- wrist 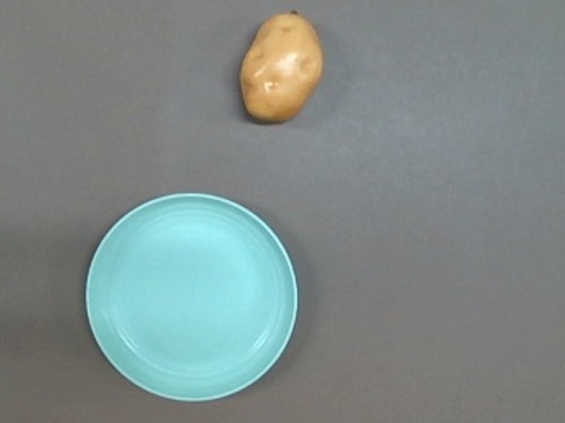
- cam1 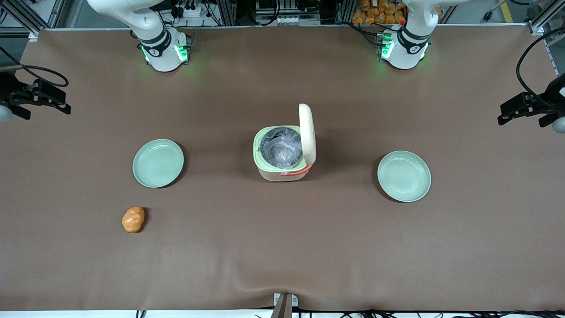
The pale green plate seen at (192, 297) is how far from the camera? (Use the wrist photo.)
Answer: roughly 60.9 centimeters
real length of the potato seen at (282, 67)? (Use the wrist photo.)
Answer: roughly 9.3 centimeters
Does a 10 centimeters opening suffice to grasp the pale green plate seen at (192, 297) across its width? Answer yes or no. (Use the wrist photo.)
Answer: no
